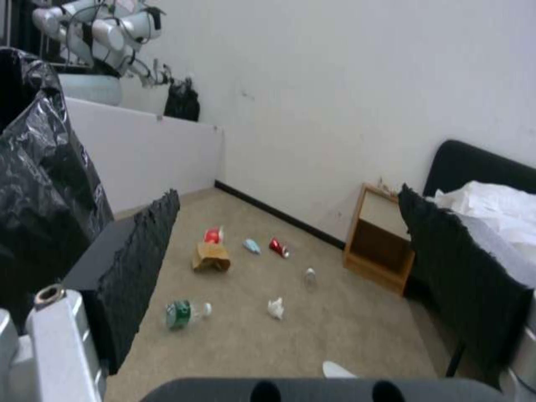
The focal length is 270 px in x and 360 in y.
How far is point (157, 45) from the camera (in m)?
2.447
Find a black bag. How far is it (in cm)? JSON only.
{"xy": [183, 104], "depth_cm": 234.9}
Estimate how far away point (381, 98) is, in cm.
198.4
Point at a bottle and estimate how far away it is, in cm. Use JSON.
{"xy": [183, 313], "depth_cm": 86.6}
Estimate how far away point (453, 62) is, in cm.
182.0
